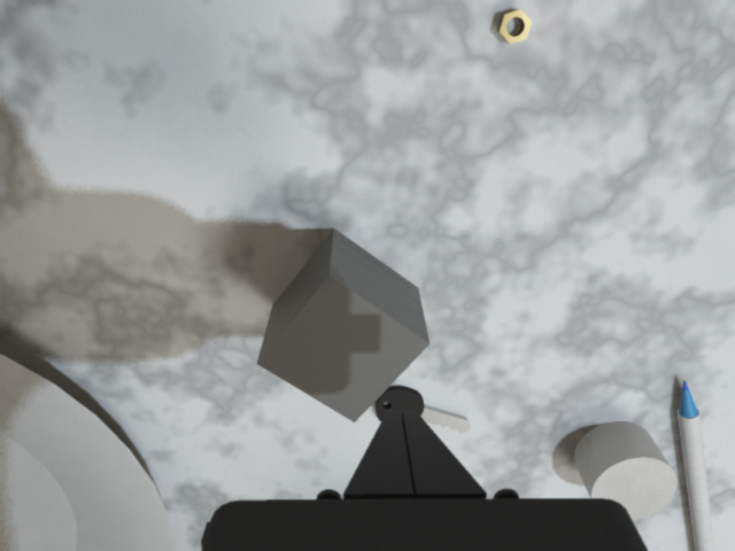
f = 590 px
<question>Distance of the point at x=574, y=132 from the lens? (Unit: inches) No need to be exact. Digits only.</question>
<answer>9</answer>
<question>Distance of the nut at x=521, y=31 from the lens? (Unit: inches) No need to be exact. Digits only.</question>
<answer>8</answer>
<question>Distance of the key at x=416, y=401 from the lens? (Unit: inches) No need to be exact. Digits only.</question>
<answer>11</answer>
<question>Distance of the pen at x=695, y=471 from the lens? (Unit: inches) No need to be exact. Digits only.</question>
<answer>11</answer>
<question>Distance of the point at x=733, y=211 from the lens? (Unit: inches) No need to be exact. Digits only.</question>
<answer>9</answer>
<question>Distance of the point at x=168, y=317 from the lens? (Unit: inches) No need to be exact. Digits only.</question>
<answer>10</answer>
